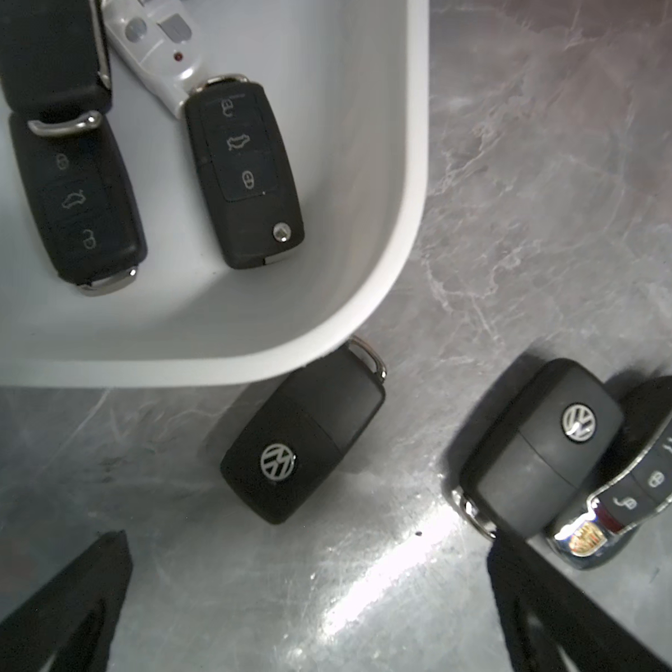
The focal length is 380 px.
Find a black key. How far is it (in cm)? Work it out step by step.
Position in the image: (302, 446)
Edges: (243, 501), (372, 350)
Size in the image = sqrt((372 - 243)^2 + (501 - 350)^2) = 199 px
Physical size ≈ 7.2 cm
Distance = focal length * physical size / size in the image = 380 * 7.2 / 199 = 13.7 cm
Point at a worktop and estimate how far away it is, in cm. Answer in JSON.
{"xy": [612, 203], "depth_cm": 16.4}
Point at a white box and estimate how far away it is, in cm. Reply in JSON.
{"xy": [414, 175], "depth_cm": 9.0}
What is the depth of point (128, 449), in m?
0.147
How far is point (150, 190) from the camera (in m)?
0.153
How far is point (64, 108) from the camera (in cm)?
12.7
